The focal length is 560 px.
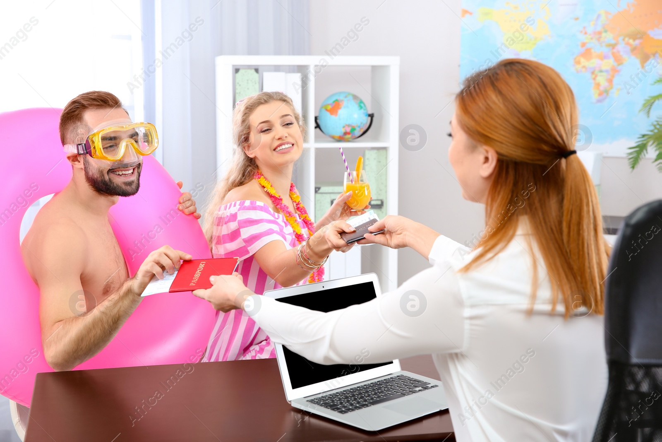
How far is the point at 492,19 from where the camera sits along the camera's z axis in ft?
10.8

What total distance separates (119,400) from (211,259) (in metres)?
0.37

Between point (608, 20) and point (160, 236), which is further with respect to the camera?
point (608, 20)

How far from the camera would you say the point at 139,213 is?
5.65ft

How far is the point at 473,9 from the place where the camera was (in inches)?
130

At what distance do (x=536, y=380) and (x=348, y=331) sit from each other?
0.97 ft

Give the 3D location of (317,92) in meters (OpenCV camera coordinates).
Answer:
(-0.08, -0.76, 3.35)

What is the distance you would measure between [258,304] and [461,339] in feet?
1.31

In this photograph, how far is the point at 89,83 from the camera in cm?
273

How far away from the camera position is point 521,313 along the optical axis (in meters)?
0.83

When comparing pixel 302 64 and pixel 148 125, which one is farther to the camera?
pixel 302 64

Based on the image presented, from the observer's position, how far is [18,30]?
2.52 m

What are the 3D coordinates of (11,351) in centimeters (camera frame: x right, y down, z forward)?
(-81, 33, 143)

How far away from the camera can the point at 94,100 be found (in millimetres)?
1597

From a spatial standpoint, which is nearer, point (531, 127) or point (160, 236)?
point (531, 127)

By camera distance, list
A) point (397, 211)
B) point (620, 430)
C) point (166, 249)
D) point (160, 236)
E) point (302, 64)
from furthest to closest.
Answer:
point (397, 211) → point (302, 64) → point (160, 236) → point (166, 249) → point (620, 430)

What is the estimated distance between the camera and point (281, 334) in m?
1.01

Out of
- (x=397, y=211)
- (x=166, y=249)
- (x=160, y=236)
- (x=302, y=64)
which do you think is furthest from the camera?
(x=397, y=211)

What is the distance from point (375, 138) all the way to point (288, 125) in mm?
1378

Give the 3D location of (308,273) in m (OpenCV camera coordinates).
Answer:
(-0.07, 0.16, 1.67)

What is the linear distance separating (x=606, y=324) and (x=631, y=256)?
0.30 ft

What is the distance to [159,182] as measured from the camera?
177 cm

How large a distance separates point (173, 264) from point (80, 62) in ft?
5.70
